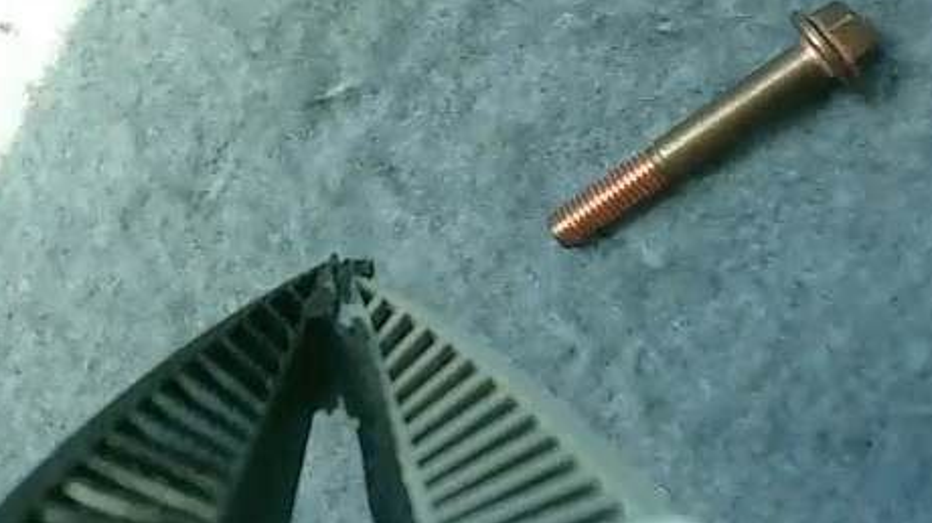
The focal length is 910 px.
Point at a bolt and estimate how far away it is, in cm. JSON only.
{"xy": [716, 124], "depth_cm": 19.3}
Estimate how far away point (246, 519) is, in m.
0.09
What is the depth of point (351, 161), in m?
0.23
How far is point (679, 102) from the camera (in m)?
0.20
